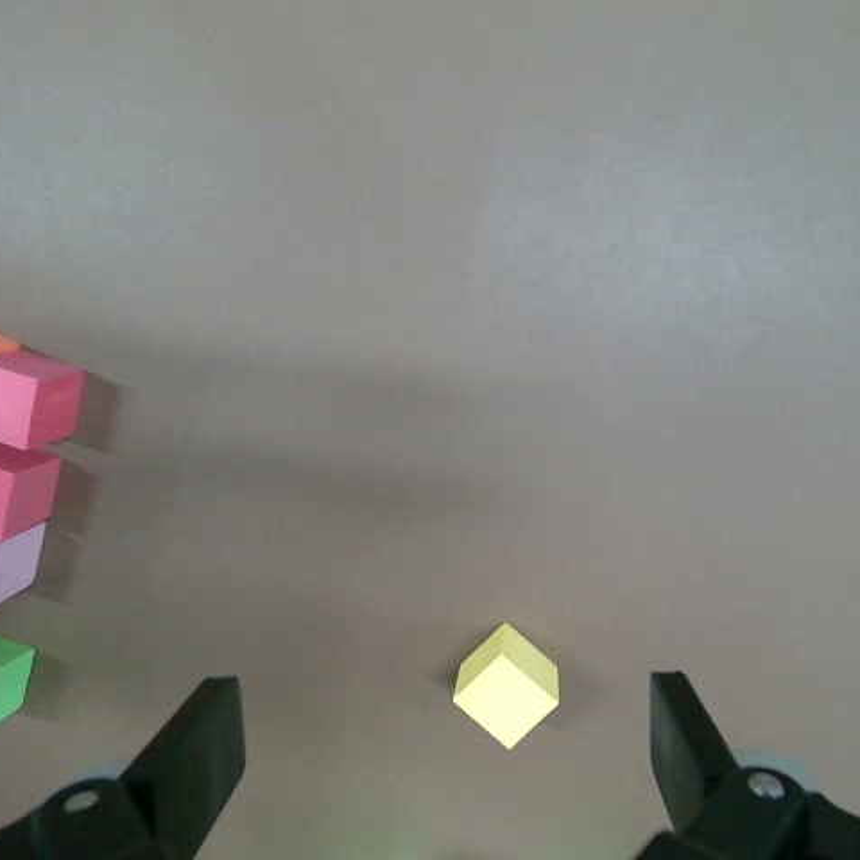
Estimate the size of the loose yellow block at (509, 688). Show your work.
Real size ~ 8.3 cm
Endpoints: (472, 651), (541, 720)
Size in pixels = sqrt((541 - 472)**2 + (720 - 651)**2) = 98 px
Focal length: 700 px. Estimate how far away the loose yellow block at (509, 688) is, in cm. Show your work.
Distance = focal length * real size / size in pixels = 700 * 8.3 / 98 = 59.3 cm
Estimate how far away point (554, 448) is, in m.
0.576
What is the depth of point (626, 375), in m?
0.561
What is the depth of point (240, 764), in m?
0.155
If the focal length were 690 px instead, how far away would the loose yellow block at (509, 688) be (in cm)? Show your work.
Distance = focal length * real size / size in pixels = 690 * 8.3 / 98 = 58.4 cm
